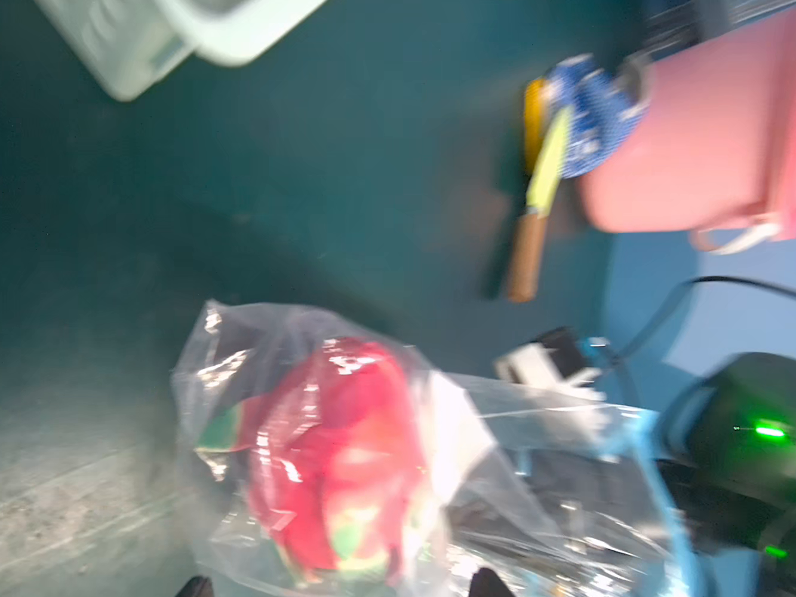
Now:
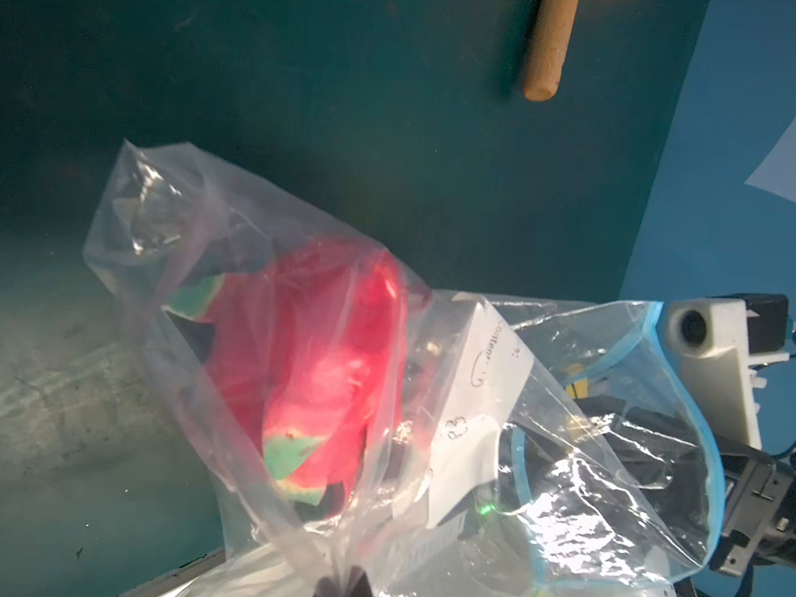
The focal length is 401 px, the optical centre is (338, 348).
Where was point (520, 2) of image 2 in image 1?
[500, 243]
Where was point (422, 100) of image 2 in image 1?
[445, 299]
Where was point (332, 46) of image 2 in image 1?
[396, 267]
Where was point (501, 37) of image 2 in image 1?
[490, 263]
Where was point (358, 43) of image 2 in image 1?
[411, 266]
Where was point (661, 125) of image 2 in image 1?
[593, 317]
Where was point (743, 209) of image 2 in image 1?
[664, 382]
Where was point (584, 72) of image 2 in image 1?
[540, 283]
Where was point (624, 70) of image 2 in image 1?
[565, 282]
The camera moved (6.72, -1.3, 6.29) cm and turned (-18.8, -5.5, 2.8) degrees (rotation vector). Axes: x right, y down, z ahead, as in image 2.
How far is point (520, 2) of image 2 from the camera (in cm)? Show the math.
In image 1: (500, 243)
Lens distortion: small, but non-square pixels can throw off triangulation
Depth by eye ≈ 25.8 cm
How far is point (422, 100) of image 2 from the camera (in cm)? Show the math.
In image 1: (445, 299)
Lens distortion: small, but non-square pixels can throw off triangulation
Depth by eye ≈ 23.5 cm
